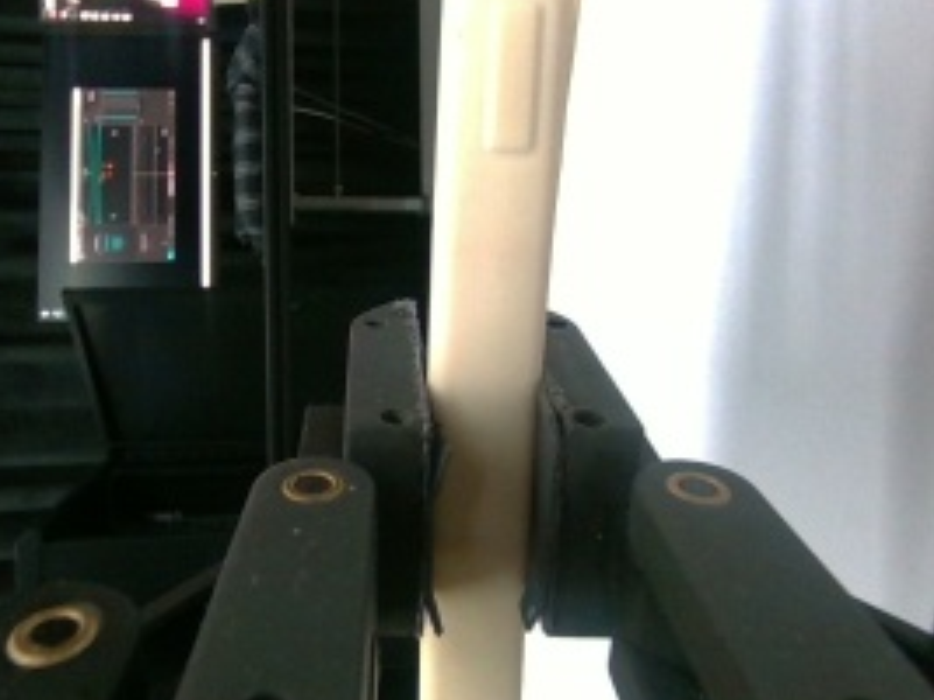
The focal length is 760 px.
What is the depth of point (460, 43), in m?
0.08
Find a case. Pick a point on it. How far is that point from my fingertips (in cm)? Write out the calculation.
Where the fingertips would meet: pixel (456, 369), depth: about 11.4 cm
Case: pixel (494, 334), depth: about 8.4 cm
Ahead = object depth - fingertip depth = 8.4 - 11.4 = -3.0 cm
Right of the fingertips: about 0.2 cm
Down from the fingertips: about -0.6 cm
Total distance = sqrt(ahead^2 + right^2 + down^2) = sqrt((-3.0)^2 + 0.2^2 + (-0.6)^2) = 3.1 cm
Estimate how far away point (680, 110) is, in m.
0.22
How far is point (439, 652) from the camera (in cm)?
8.9
